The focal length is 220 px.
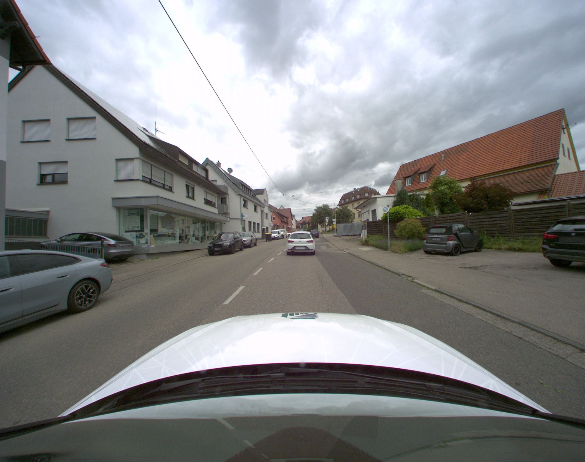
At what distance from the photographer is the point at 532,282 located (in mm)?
5529

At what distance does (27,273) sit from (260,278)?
4899mm

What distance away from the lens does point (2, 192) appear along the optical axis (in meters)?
6.73

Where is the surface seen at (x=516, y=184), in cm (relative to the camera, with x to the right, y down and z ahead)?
(2139, -436, 2129)

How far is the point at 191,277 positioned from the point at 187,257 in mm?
7068

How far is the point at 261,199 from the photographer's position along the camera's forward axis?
150 ft

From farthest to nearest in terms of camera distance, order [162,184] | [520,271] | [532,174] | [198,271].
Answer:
[532,174]
[162,184]
[198,271]
[520,271]

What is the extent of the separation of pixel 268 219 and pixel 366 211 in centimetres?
2813

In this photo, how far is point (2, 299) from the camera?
349cm

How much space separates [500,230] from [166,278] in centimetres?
1594

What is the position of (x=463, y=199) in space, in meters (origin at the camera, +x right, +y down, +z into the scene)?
(10.11, -1.82, 13.22)

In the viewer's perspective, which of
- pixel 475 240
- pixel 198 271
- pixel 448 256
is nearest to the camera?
pixel 198 271

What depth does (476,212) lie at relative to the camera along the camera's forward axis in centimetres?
1259

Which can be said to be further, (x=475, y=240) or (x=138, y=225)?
(x=138, y=225)

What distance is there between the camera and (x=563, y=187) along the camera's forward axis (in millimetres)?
18001

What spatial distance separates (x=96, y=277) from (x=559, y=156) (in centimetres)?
3590

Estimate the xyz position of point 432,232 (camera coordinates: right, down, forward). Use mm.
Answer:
(6857, 140, 11070)

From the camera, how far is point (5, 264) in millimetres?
3833

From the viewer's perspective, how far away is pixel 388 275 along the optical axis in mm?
7331

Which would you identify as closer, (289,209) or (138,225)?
(138,225)

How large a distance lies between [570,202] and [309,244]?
11669mm

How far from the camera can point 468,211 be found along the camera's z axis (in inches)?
516

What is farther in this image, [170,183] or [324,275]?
[170,183]
